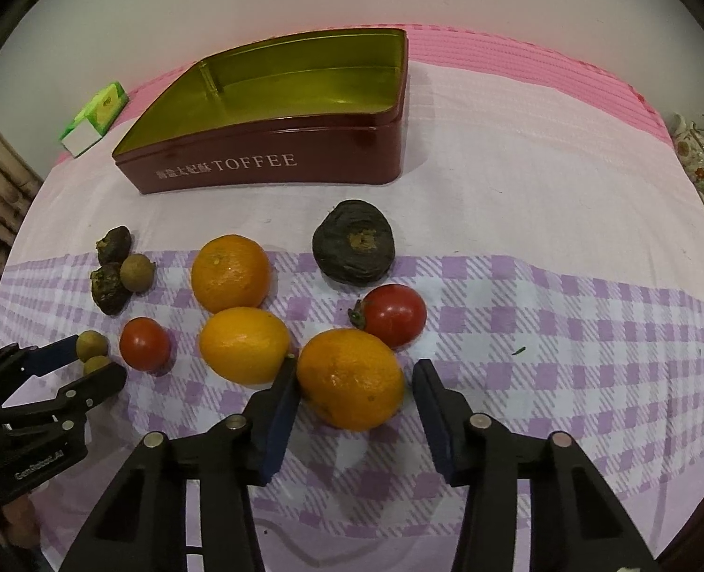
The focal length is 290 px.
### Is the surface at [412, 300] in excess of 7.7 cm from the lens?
yes

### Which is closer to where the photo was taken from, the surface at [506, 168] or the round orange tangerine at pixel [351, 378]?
the round orange tangerine at pixel [351, 378]

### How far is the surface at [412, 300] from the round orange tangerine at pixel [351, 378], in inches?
1.7 in

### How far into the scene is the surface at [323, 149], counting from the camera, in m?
0.147 m

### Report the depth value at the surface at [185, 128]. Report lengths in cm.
23.6 cm

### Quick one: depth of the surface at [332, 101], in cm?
21.3 cm

